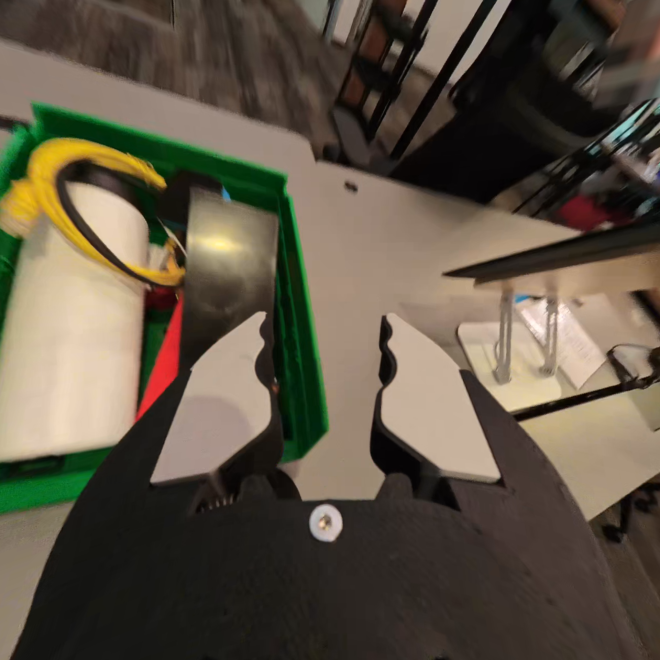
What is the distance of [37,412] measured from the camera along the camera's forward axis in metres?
0.156

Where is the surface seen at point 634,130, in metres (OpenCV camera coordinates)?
(3.081, -2.022, 2.806)

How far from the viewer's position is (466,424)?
0.073m

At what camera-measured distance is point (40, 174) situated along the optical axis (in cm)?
17.3

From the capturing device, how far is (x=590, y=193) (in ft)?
11.253

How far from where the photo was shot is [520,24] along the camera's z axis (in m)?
1.797

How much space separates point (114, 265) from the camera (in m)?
0.187

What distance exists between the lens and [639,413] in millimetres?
646

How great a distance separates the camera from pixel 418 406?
79 millimetres

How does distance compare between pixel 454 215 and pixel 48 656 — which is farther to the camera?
pixel 454 215

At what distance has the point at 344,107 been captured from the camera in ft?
7.165

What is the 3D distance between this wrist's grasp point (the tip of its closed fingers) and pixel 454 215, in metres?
0.747

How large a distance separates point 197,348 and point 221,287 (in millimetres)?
53

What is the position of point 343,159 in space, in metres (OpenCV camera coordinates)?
(0.042, -0.513, 0.833)

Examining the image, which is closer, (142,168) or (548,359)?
(142,168)

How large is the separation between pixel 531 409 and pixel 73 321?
65.0 centimetres

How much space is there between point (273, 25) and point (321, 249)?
3.626 metres

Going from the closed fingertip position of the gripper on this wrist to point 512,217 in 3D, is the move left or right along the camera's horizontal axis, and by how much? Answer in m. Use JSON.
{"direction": "right", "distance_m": 0.599}

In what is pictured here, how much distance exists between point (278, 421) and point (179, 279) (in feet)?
0.669

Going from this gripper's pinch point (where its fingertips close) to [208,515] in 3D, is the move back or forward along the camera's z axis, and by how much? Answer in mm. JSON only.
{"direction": "back", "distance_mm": 94}

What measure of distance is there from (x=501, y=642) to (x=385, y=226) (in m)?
0.610

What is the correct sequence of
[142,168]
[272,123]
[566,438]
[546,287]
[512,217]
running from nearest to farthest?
[142,168] < [546,287] < [566,438] < [512,217] < [272,123]

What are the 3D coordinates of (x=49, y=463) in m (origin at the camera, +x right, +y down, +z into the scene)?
(-0.201, 0.096, 0.199)

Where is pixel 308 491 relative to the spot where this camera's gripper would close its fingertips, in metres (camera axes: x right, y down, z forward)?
(-0.019, 0.162, 0.120)

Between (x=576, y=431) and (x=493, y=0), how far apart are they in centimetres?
224.8

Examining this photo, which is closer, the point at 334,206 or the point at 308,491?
the point at 308,491

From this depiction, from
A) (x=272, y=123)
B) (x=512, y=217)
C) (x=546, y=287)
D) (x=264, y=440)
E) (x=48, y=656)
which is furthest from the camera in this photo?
(x=272, y=123)
